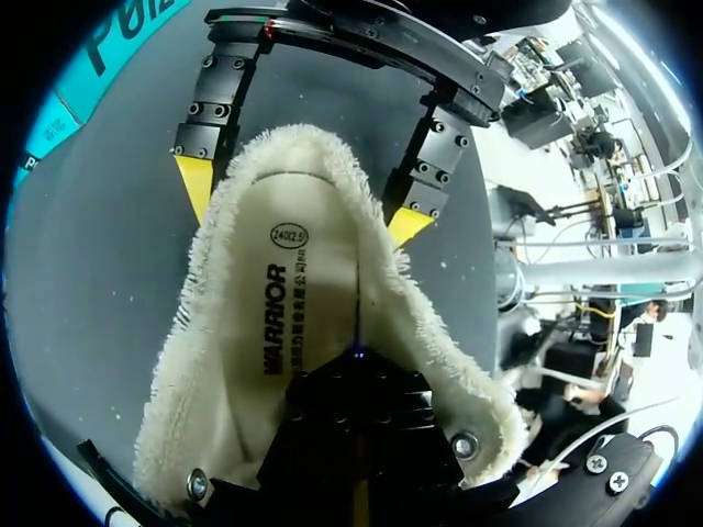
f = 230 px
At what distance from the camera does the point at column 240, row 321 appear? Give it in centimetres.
9.4 cm.
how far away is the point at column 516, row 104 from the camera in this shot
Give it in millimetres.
Depth: 1229 mm.
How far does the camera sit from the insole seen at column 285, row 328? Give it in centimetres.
Approximately 10.0 cm.
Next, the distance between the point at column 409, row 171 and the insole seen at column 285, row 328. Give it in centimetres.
That's roughly 8.9 cm.
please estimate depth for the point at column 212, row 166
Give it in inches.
Depth: 2.7 in.
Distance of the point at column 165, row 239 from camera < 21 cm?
Yes.
